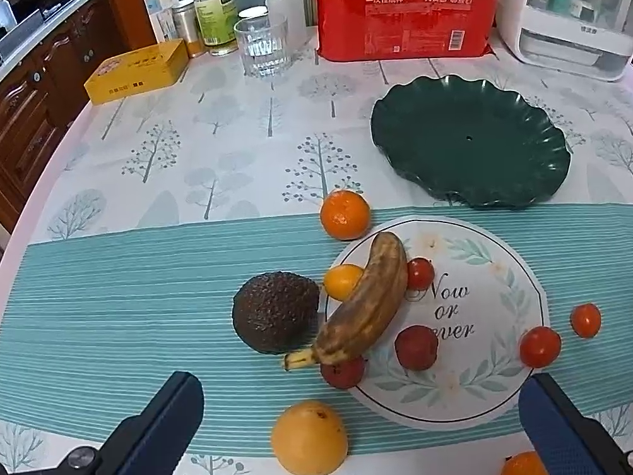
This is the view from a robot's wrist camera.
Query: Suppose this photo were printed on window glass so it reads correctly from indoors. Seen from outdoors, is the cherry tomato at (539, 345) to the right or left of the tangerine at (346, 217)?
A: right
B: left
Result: B
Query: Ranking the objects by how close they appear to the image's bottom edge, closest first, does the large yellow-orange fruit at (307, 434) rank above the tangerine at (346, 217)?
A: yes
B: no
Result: A
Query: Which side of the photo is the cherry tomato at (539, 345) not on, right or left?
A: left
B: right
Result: A
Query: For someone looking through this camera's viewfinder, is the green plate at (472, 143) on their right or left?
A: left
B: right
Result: B
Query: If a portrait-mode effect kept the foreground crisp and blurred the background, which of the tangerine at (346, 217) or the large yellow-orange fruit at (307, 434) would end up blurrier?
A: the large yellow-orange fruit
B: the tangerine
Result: B
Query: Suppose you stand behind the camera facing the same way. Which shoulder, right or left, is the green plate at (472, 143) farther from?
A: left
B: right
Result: A
